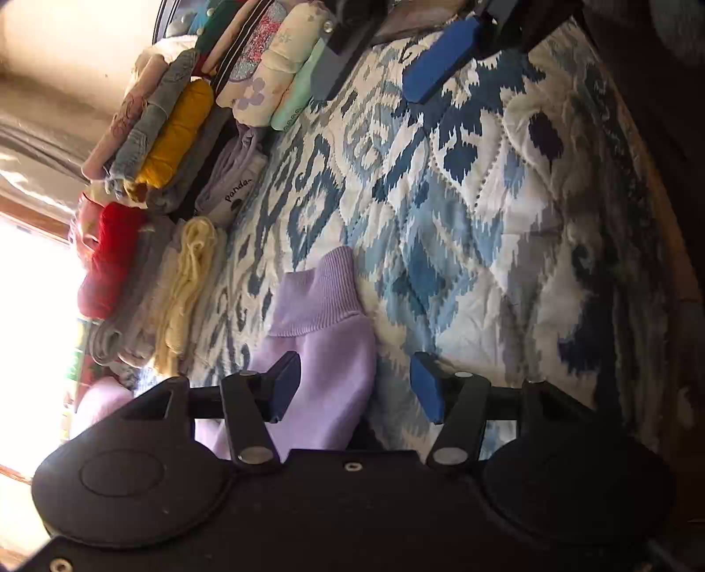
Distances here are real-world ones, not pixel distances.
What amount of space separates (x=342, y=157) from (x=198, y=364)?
34.0 cm

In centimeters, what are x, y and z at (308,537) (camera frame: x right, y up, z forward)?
(-0.7, -4.1, 4.1)

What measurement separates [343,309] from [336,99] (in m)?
0.27

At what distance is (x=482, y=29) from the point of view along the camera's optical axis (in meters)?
0.10

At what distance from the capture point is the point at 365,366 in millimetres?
161

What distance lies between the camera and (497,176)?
14.2 centimetres

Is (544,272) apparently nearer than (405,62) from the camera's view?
Yes

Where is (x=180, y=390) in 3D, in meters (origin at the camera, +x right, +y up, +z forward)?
(-0.049, -0.030, 0.080)

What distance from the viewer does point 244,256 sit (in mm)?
378

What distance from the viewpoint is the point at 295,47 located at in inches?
13.74

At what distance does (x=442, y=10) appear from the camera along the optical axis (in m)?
0.22

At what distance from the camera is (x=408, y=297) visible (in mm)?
164

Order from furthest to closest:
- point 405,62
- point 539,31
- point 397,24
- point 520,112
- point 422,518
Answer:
point 397,24 > point 405,62 > point 520,112 > point 539,31 > point 422,518

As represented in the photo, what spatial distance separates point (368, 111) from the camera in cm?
25.4

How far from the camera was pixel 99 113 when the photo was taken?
137.1 centimetres

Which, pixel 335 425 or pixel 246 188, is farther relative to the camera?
pixel 246 188

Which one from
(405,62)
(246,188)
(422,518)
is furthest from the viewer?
(246,188)

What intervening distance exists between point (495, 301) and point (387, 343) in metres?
0.06

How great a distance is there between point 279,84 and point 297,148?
0.393 feet

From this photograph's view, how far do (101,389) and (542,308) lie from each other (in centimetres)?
169.4

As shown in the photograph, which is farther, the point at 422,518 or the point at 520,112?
the point at 520,112

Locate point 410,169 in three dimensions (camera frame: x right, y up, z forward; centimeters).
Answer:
(3.4, 6.9, 18.9)

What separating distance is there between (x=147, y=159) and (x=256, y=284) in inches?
9.98
